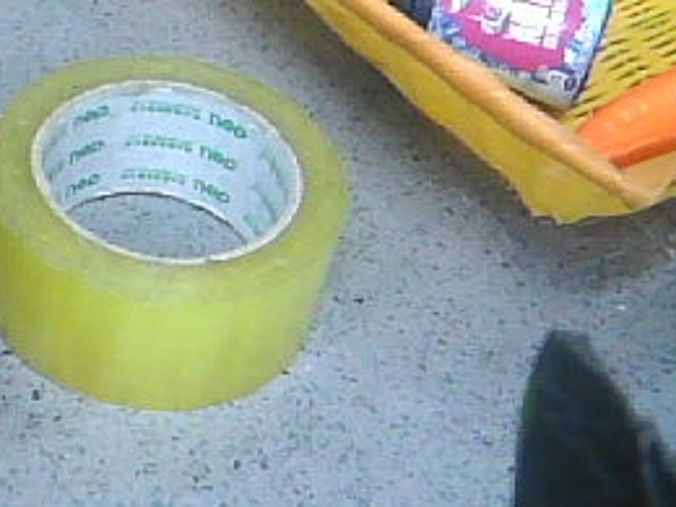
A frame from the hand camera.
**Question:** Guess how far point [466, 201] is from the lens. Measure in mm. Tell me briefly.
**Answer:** Roughly 469 mm.

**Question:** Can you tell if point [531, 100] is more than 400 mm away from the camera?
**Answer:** yes

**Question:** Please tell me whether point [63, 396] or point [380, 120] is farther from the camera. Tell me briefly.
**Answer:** Point [380, 120], I'd say.

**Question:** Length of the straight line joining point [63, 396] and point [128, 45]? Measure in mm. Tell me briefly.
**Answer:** 174 mm

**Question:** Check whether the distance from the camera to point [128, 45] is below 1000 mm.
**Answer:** yes

